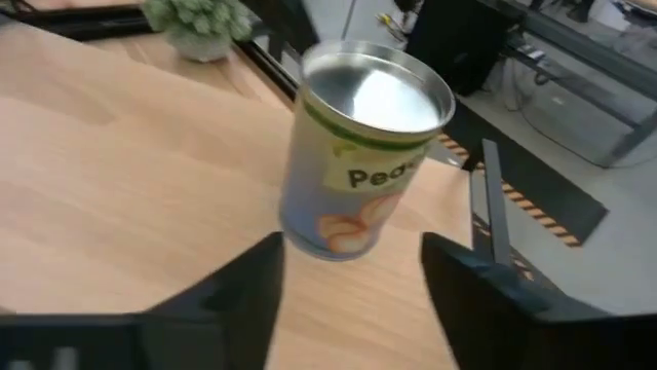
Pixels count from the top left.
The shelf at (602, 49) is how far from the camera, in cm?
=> 192.7cm
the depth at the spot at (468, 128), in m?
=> 2.063m
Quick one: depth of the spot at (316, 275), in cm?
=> 18.4cm
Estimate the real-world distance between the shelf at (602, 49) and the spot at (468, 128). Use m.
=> 0.859m
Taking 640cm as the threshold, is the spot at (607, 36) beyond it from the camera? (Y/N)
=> N
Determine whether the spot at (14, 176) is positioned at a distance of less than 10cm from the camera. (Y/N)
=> N
